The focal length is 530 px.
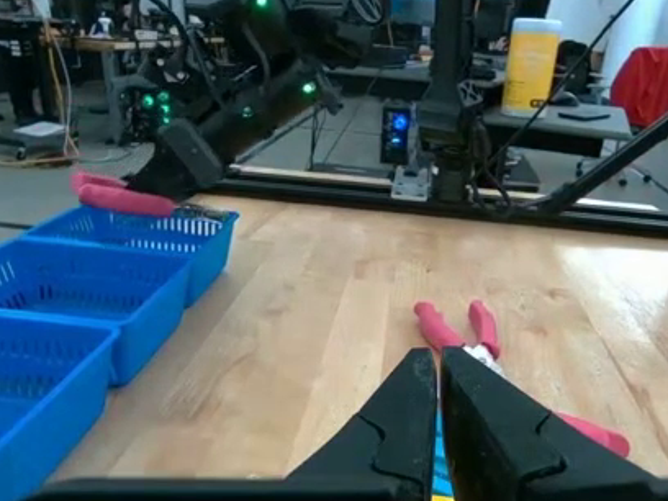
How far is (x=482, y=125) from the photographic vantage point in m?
0.70

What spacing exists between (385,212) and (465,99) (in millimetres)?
185

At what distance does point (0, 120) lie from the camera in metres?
4.02

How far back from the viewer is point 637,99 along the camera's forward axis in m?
3.11

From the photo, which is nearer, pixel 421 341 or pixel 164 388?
pixel 164 388

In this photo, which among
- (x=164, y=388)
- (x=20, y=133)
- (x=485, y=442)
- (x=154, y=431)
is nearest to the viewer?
(x=485, y=442)

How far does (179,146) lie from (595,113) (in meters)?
1.27

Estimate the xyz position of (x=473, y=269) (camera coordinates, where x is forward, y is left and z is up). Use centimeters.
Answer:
(57.4, -15.5, -2.1)

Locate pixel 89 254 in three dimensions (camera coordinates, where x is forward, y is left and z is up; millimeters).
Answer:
(443, 194, -4)

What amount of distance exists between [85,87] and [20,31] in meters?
0.78

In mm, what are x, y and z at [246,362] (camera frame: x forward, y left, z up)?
(402, 65, -84)

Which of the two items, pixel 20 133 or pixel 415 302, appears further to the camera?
pixel 20 133

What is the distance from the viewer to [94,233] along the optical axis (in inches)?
21.18

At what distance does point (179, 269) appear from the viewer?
41.0 centimetres

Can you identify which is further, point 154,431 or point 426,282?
point 426,282

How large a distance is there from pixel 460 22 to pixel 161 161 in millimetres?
394

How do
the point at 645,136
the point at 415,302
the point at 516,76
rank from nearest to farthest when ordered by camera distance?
1. the point at 415,302
2. the point at 645,136
3. the point at 516,76

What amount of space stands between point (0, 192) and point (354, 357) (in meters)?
3.50

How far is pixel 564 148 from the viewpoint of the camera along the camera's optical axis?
1189mm

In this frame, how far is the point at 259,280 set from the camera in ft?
1.75

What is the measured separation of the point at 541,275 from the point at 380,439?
1.778 ft

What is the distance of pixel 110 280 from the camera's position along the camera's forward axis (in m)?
0.45

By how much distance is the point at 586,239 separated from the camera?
2.202ft
